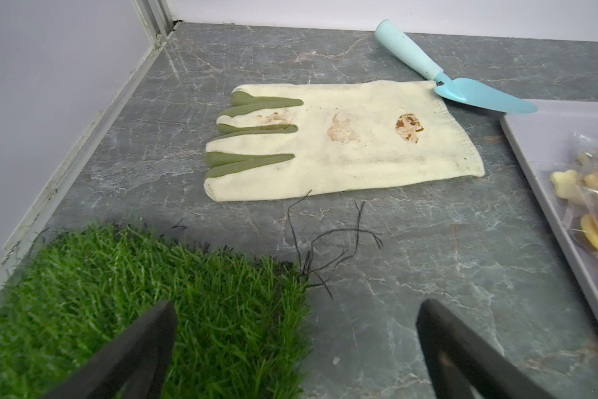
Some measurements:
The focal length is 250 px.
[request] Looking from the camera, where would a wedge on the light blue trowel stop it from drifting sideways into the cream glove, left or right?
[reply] left
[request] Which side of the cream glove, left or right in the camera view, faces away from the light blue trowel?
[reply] left
